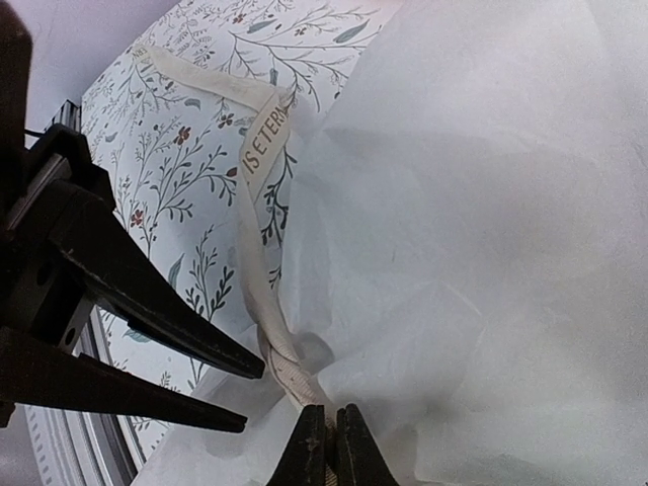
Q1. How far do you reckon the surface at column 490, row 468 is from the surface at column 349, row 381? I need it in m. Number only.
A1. 0.050

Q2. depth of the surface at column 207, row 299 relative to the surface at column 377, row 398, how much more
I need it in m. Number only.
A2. 0.094

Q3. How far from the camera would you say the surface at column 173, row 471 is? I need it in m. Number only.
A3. 0.112

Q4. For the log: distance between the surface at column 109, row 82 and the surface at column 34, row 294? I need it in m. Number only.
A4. 0.472

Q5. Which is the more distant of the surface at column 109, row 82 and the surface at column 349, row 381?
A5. surface at column 109, row 82

